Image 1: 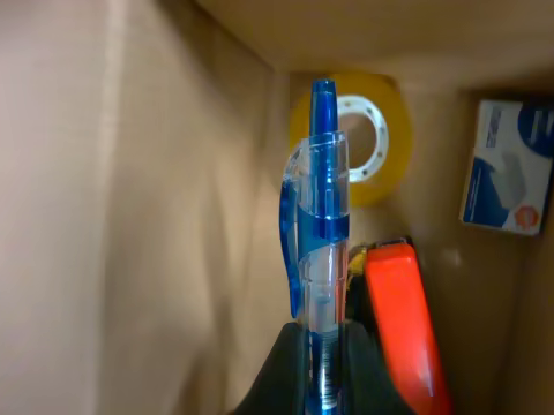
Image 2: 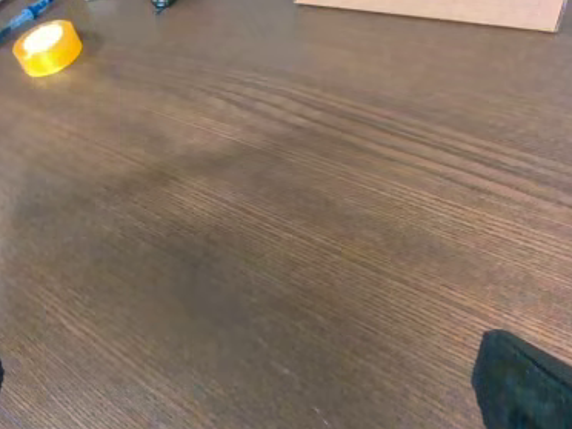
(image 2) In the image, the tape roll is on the left.
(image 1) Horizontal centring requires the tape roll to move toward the left.
